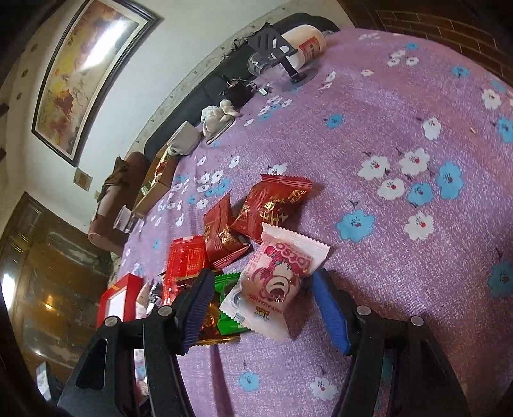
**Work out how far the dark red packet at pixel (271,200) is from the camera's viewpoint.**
approximately 15.0 centimetres

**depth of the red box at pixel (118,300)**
approximately 34.7 centimetres

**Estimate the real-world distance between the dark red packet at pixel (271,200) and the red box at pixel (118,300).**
approximately 44.6 centimetres

